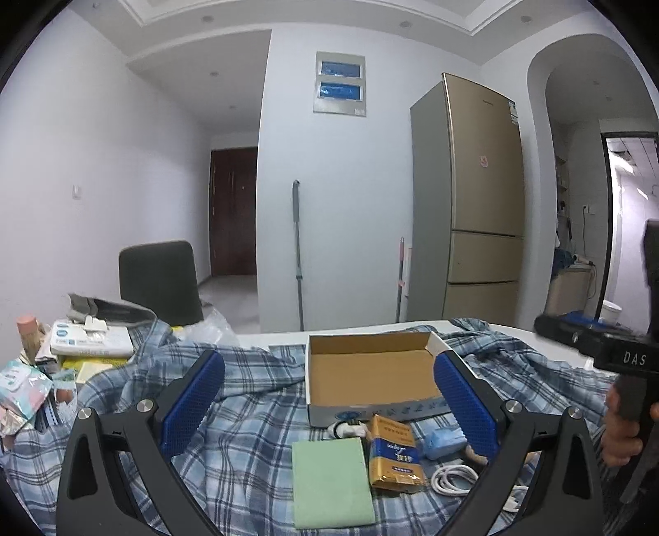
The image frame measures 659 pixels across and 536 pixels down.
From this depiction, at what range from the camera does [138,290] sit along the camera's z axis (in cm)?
80.8

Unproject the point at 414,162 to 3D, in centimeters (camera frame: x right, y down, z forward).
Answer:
(53.1, -72.1, 139.5)

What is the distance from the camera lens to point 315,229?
1462 mm

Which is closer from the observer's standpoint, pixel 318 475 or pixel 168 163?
pixel 318 475

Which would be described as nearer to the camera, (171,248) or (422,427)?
(422,427)

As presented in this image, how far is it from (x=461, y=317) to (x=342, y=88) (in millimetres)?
1516

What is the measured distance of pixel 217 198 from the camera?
3.72 metres

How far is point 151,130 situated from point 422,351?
110.60 inches

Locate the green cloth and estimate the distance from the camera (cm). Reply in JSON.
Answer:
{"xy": [332, 480], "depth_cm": 17.7}

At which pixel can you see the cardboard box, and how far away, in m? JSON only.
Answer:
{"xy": [373, 377], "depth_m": 0.380}

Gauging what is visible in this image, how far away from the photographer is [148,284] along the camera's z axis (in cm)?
83.5

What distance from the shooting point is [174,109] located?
2045mm

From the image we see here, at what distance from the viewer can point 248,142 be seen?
3566 mm

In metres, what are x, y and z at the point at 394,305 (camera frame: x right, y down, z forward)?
(0.431, 0.177, 1.622)

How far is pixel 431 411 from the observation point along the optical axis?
0.923 ft

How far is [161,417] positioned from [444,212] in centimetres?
127.9

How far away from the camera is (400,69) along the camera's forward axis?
1256 mm

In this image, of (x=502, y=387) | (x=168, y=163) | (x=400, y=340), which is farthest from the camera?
(x=168, y=163)

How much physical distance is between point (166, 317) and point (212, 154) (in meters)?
3.67
